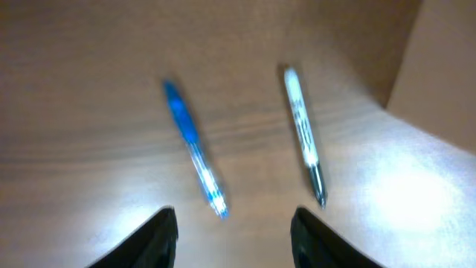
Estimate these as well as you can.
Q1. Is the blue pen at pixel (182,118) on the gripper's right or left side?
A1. left

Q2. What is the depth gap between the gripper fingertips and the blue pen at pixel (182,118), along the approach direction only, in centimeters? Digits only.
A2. 11.6

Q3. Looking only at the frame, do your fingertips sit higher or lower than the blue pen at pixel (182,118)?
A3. lower

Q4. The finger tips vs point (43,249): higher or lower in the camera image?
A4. higher

